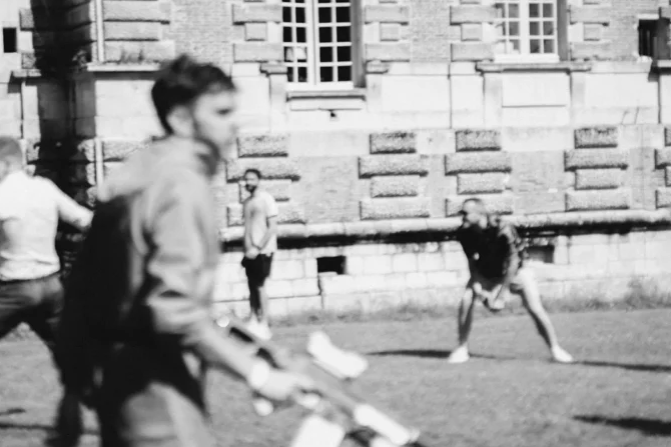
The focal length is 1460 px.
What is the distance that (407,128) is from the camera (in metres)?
21.0

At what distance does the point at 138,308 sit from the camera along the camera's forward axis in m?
4.61

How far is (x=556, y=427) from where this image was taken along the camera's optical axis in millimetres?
10931

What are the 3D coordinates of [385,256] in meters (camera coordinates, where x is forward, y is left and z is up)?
(20.80, -0.71, -0.47)

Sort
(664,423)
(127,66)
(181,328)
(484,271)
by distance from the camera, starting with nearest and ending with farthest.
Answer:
(181,328), (664,423), (484,271), (127,66)

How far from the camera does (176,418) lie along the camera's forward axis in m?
4.65

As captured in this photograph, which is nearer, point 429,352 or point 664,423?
point 664,423

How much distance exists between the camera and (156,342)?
4.59 m

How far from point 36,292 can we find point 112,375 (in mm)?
5768

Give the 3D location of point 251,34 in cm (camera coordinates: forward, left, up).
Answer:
(2016, 116, 263)

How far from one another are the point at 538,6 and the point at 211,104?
1814cm

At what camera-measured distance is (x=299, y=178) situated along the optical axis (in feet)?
67.1

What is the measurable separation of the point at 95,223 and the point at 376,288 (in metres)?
15.9

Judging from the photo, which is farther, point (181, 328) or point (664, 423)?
point (664, 423)

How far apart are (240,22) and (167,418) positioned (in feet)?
52.1

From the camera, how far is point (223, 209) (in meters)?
20.0

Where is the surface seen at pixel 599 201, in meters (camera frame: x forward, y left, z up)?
(21.97, -3.98, 0.33)

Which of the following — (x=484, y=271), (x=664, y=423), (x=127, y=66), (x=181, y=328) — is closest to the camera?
(x=181, y=328)

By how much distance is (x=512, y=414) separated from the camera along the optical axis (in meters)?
11.5

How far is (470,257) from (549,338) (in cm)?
114

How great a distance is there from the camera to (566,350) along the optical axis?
1578 centimetres

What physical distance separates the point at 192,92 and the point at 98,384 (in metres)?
1.02

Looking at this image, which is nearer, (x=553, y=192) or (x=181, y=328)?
(x=181, y=328)
